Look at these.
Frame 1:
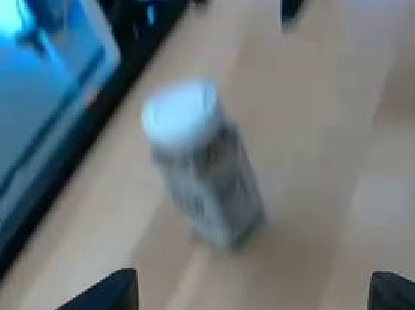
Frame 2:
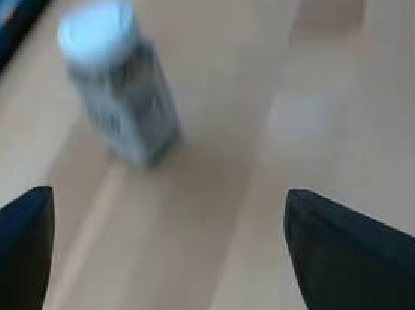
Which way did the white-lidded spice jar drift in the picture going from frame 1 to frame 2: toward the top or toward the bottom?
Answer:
Toward the top
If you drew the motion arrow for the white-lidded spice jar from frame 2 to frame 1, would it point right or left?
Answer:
Right
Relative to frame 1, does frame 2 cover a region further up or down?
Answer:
Down
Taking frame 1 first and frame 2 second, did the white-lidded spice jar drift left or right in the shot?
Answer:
Left
